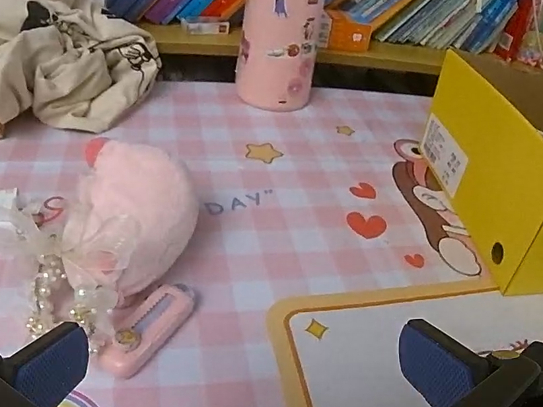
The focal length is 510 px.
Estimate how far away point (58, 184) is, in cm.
40.2
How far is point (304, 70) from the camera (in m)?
0.526
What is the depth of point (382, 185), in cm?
45.6
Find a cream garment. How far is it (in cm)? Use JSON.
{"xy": [36, 29], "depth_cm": 42.8}
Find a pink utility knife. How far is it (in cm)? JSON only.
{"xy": [149, 329], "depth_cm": 28.1}
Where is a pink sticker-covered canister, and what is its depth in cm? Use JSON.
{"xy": [282, 29], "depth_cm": 49.0}
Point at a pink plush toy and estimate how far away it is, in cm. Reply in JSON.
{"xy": [136, 211], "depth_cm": 29.5}
